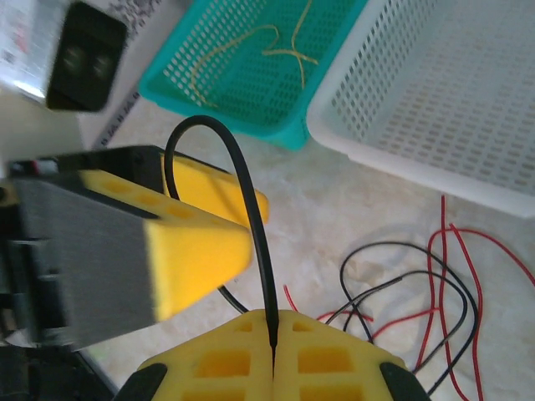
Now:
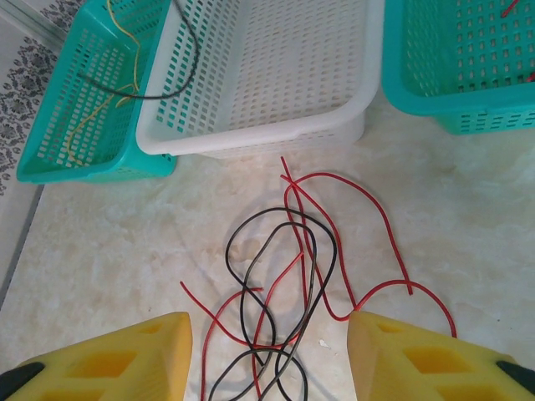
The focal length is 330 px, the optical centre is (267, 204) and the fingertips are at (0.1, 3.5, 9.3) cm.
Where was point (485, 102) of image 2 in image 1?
out of view
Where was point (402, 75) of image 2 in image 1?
out of view
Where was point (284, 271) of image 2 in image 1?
[406, 317]
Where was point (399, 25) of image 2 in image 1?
out of view
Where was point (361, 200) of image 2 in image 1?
[522, 282]
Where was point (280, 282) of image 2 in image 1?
[397, 325]
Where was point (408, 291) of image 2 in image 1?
out of view
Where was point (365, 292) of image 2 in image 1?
[494, 380]
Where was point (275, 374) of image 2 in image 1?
out of view
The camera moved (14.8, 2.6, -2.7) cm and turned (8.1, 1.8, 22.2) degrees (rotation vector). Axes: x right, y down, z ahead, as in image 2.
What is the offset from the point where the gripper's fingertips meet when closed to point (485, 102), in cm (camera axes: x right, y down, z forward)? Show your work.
Same point in image 1: out of view, so can't triangulate
Depth ≈ 19.4 cm
Right of the camera ≈ 13.0 cm
Down from the camera ≈ -6.1 cm
Offset = (right, down, depth) - fingertips = (13.0, -6.1, 19.4) - (0.1, 3.5, 9.3) = (12.9, -9.6, 10.1) cm
Would closing now pinch that exact spot? no
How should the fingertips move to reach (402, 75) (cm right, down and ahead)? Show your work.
Same point in image 1: out of view, so can't triangulate
Depth ≈ 22.9 cm
Right of the camera = (x - centre x) * depth / focal length = (402 - 267) * 22.9 / 330 = 9.4 cm
Down from the camera = (y - centre y) * depth / focal length = (75 - 204) * 22.9 / 330 = -9.0 cm
Offset = (right, down, depth) - fingertips = (9.4, -9.0, 22.9) - (0.1, 3.5, 9.3) = (9.3, -12.5, 13.6) cm
Would closing now pinch that exact spot? no
